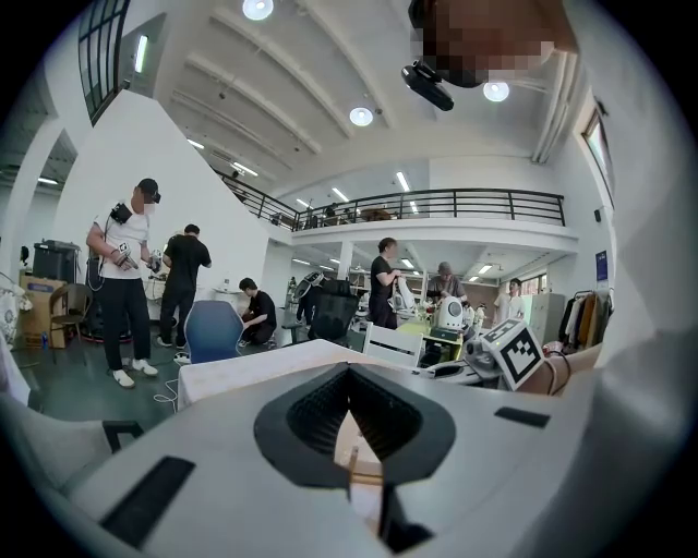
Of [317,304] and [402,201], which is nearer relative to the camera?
[317,304]

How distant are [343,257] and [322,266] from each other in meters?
3.208

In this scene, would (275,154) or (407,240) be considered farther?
(275,154)

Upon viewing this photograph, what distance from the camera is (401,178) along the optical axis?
15.778 feet

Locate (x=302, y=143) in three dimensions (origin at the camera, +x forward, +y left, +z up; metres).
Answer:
(4.689, 1.577, 4.876)

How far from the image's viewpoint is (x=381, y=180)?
5.202 meters

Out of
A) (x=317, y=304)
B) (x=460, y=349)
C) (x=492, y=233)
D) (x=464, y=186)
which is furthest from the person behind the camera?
(x=464, y=186)

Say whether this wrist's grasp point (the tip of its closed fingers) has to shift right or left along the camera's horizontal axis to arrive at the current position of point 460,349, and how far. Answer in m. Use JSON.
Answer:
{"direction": "right", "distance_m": 0.978}

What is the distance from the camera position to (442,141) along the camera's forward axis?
3.236m

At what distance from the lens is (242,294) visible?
2629 millimetres

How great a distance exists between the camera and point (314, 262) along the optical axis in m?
6.862

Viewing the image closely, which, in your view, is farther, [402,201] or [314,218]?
[314,218]

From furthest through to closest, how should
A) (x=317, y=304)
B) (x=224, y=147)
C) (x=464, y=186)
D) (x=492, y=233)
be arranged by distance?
(x=224, y=147) → (x=464, y=186) → (x=492, y=233) → (x=317, y=304)

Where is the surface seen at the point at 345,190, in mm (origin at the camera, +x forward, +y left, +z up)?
(6046, 93, 3634)

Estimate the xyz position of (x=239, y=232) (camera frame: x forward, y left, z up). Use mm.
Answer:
(2688, 2014, 913)

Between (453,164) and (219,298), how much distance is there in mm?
5808

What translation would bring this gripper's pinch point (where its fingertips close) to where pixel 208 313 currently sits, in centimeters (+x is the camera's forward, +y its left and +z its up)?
(89.6, 104.1, -18.5)

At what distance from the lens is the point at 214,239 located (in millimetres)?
2298

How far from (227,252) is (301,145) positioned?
16.119 feet

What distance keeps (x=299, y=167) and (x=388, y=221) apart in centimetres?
488.9

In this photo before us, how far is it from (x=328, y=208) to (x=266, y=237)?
8.496ft

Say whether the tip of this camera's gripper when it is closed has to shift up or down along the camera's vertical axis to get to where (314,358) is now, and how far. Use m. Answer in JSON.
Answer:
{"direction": "down", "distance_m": 0.282}

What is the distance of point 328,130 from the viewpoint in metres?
4.205

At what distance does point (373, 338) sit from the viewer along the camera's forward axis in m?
1.045

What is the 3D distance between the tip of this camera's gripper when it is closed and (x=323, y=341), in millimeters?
860

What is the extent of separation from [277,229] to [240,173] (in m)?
3.790

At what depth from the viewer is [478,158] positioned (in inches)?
114.06
